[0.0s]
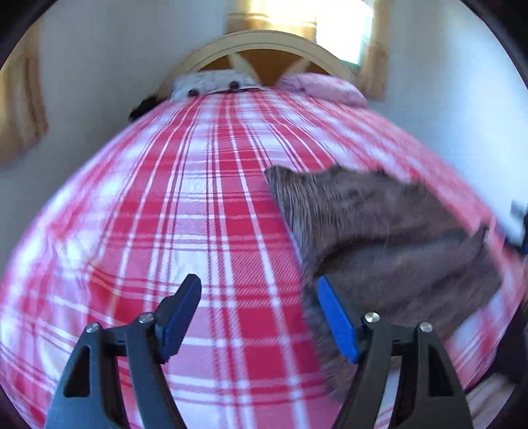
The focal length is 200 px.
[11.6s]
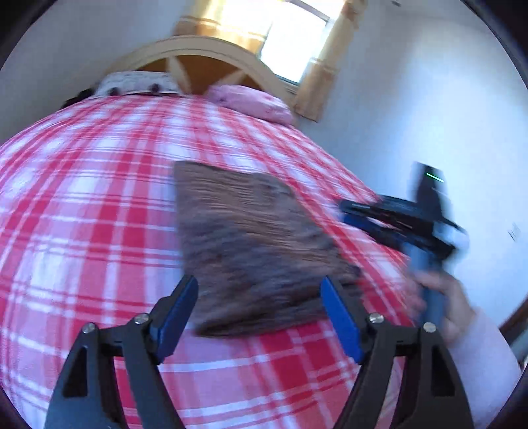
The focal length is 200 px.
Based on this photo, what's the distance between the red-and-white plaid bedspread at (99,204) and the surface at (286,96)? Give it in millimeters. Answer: ~1791 mm
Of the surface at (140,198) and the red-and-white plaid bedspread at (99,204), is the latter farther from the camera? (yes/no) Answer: no
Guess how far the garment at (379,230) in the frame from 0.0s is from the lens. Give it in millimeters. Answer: ~249 mm
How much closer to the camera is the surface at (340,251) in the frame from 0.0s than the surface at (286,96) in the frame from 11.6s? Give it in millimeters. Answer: 1301 mm
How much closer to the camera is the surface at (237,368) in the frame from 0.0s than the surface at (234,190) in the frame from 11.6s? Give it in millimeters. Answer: 142 mm
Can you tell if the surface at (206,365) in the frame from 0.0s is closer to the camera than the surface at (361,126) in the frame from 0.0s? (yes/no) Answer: yes
